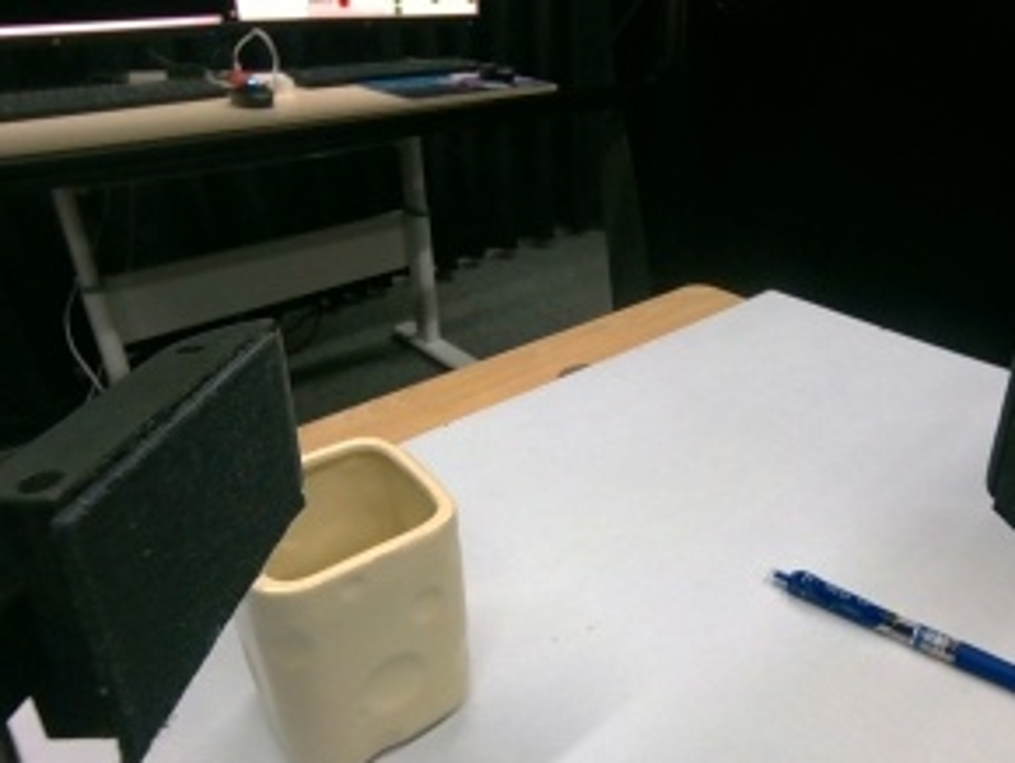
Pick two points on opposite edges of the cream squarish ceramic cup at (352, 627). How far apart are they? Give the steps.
Real size ≈ 13.1 cm
Endpoints: (336, 444), (365, 761)
Size in the image = √((365 − 336)² + (761 − 444)²) = 318 px
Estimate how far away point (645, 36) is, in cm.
159.5
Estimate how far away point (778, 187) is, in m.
1.528
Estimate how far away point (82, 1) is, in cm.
131.2
